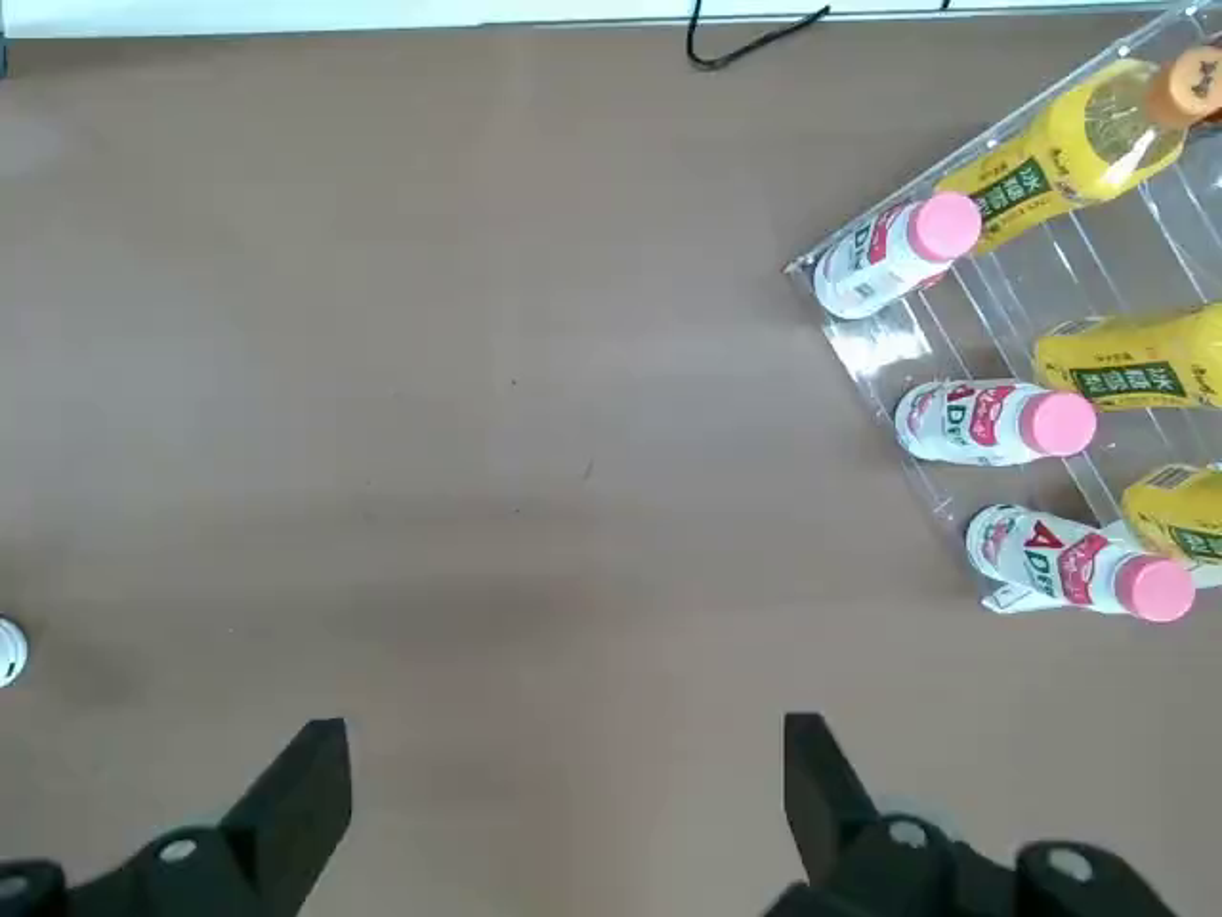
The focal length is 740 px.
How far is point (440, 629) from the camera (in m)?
0.657
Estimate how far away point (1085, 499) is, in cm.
64.7
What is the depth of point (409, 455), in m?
0.647
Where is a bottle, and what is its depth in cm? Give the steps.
Location: (1110, 132)
Opposite edges: (1063, 94), (1123, 191)
Apparent size = √((1123 - 1063)² + (191 - 94)²) = 114 px
Physical size ≈ 5.9 cm
Distance from the camera = focal length · physical size / apparent size = 740 · 5.9 / 114 = 38.3 cm
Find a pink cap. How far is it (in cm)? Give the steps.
Location: (944, 228)
Opposite edges: (909, 226), (980, 226)
Apparent size = 980 - 909 = 71 px
Physical size ≈ 4.1 cm
Distance from the camera = focal length · physical size / apparent size = 740 · 4.1 / 71 = 42.7 cm
